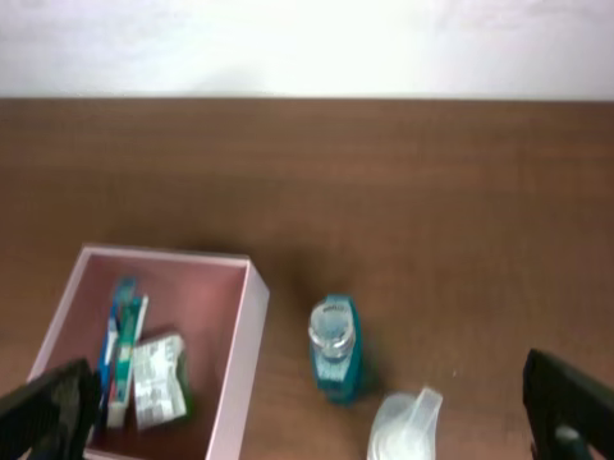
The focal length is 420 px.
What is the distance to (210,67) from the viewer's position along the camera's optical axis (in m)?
0.615

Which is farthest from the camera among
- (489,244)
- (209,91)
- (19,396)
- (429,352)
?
(209,91)

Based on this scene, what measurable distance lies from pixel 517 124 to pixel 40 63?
2.416 feet

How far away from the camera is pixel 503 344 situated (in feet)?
1.409

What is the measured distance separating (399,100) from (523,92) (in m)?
0.166

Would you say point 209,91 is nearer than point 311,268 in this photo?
No

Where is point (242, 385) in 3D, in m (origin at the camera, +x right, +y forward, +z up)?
(-0.063, 0.403, -0.152)

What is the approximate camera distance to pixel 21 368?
48.5 cm

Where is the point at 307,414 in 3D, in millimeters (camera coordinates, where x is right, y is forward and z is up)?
(0, 421, -188)

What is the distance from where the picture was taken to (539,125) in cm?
56.0

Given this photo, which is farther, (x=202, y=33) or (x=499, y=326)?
(x=202, y=33)

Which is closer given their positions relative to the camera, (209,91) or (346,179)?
(346,179)

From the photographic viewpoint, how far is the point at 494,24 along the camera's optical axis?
0.497m

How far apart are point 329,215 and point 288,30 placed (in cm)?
25.0

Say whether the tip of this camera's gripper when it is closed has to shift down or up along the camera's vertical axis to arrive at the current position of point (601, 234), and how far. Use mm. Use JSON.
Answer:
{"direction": "up", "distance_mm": 30}

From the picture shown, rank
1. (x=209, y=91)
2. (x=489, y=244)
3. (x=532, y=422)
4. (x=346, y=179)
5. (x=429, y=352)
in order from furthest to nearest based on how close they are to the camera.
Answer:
(x=209, y=91), (x=346, y=179), (x=489, y=244), (x=429, y=352), (x=532, y=422)

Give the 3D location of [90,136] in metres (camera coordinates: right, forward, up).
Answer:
(-0.355, 0.664, 0.154)

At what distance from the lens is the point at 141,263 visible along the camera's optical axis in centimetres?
45.7

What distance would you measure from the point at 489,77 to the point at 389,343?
0.381 meters

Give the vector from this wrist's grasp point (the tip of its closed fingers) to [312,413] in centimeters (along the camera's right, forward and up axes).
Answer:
(0.9, 32.6, -15.2)

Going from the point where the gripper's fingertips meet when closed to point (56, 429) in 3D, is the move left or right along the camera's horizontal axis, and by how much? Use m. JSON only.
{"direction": "left", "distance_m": 0.046}

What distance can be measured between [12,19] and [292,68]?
418 millimetres

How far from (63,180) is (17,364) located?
27.8cm

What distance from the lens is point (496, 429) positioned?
39.3 centimetres

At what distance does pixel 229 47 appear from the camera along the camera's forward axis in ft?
1.900

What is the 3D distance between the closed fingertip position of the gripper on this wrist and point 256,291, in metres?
0.345

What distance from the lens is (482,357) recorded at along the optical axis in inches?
16.78
